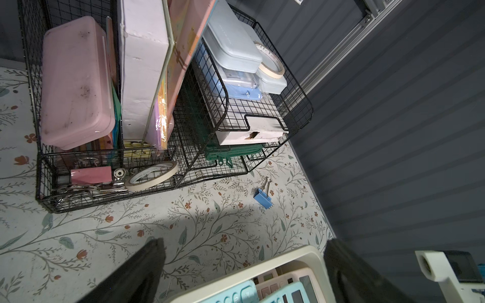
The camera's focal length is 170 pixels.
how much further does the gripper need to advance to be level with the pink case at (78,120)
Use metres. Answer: ~0.153 metres
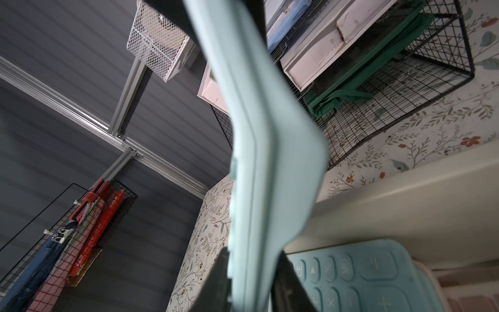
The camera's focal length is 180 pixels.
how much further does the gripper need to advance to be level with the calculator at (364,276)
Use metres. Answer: ~0.009 metres
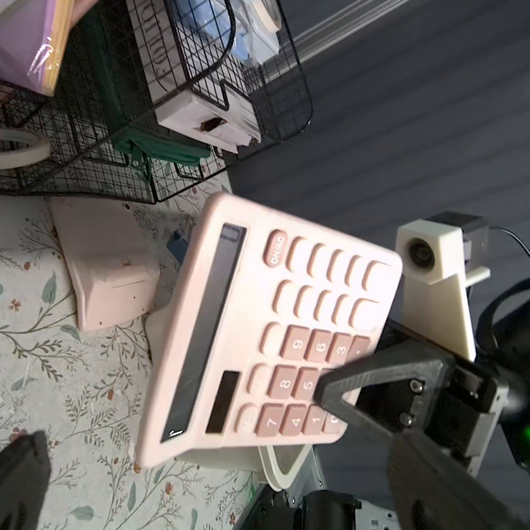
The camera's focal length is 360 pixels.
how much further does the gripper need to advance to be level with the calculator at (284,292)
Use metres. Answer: ~0.081 metres
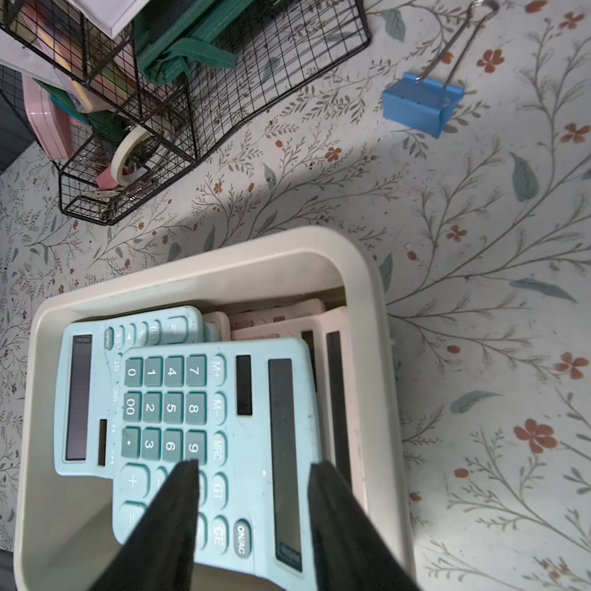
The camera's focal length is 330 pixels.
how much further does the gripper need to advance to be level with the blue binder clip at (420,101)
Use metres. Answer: ~0.223 metres
